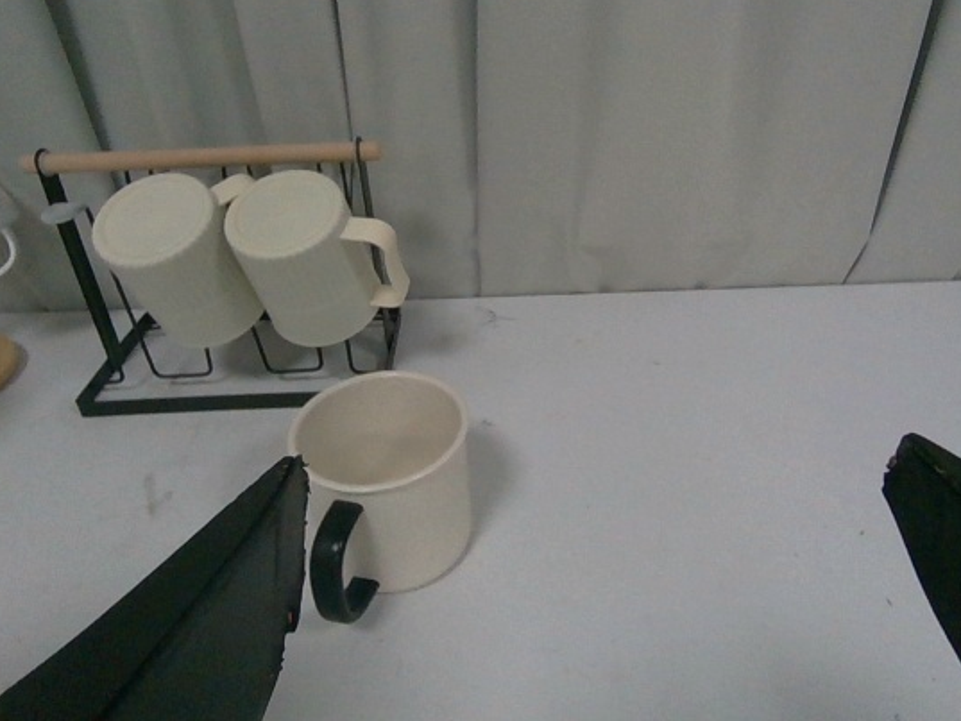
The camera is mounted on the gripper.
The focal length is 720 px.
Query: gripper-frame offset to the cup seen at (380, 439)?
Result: left: 3.5 in, down: 8.7 in and forward: 10.1 in
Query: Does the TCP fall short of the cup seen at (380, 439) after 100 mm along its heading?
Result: yes
